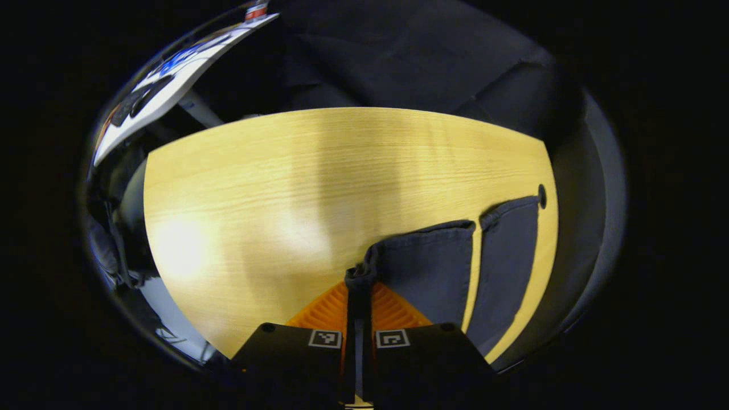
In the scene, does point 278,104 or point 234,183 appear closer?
point 234,183

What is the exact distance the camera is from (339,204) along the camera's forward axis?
143 mm

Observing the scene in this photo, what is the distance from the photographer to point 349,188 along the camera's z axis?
145 mm

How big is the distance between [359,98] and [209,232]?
2.289ft

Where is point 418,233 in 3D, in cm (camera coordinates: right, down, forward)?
(4.8, 2.6, 15.3)

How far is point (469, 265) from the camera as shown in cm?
16.6

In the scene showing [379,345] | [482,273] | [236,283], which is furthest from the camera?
[482,273]

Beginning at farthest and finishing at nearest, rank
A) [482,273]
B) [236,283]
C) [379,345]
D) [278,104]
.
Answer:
[278,104] → [482,273] → [236,283] → [379,345]

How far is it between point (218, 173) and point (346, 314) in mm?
160

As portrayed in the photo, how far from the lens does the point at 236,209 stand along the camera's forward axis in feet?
0.407

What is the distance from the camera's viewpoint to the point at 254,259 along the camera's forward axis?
0.411ft

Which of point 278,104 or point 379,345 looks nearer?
point 379,345

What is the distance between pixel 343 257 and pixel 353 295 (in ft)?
0.123

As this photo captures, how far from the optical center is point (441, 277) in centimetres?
15.6

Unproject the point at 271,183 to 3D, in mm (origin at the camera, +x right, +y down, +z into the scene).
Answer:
(-73, -23, 132)

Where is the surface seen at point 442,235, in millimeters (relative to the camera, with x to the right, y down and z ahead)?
(74, 29, 156)

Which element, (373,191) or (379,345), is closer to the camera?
(379,345)

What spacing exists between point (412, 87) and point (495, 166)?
0.480m

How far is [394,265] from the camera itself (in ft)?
0.484

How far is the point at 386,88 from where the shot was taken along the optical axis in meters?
0.496

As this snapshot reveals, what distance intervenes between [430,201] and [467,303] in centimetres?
15.6

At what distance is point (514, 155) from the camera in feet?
0.641

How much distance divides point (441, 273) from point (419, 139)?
0.493ft
